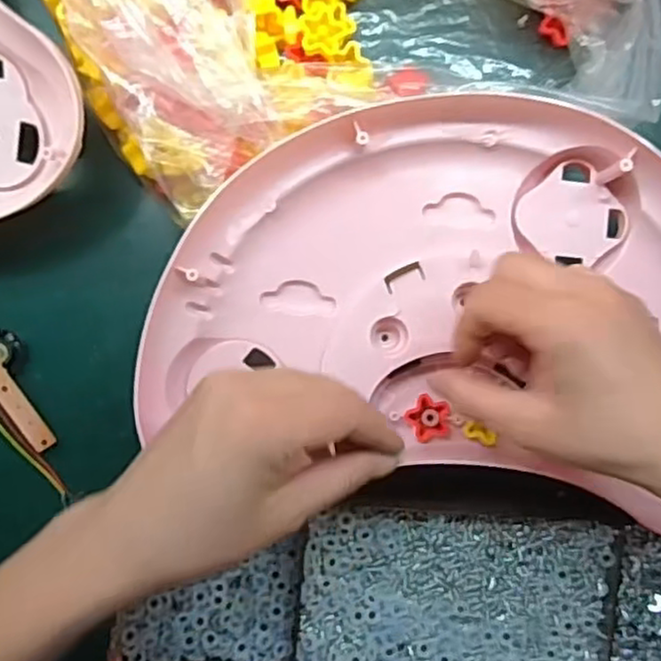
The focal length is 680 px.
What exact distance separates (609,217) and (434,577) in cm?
23.3

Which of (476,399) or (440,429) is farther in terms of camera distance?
(440,429)

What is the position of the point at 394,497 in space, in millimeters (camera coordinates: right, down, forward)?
(39, 102, 409)

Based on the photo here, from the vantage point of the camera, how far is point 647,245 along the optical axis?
0.39 m

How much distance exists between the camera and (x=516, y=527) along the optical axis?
385 mm

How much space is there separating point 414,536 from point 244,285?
171mm

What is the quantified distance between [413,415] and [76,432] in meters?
0.20

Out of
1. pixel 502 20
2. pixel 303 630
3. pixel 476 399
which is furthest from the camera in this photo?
pixel 502 20

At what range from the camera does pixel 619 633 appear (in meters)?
0.38

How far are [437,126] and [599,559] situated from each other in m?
0.26

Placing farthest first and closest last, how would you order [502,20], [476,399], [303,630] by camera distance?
[502,20]
[303,630]
[476,399]

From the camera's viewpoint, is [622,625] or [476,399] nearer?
[476,399]

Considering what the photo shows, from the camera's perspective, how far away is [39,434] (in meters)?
0.40

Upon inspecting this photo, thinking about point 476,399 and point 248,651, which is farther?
point 248,651

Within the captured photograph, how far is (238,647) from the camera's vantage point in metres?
0.38

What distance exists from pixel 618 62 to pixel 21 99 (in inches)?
12.95

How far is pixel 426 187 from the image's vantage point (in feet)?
1.26

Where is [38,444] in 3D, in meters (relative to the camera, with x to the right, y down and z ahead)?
(-0.167, 0.066, 0.399)

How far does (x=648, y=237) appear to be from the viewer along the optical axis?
38.6 cm

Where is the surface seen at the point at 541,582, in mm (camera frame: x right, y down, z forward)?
(124, 148, 384)

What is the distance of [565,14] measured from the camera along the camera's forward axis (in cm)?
40.9

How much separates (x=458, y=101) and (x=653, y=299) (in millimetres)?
162

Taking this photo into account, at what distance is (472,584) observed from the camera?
1.257 feet
